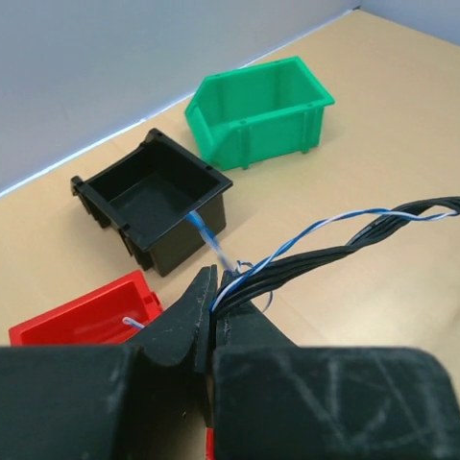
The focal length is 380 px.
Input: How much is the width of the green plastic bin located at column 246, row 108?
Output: 0.131 meters
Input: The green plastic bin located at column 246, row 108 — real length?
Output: 0.189 meters
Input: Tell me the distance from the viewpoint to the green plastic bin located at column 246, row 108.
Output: 0.566 meters
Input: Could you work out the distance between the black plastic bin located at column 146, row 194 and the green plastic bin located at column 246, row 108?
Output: 0.205 meters
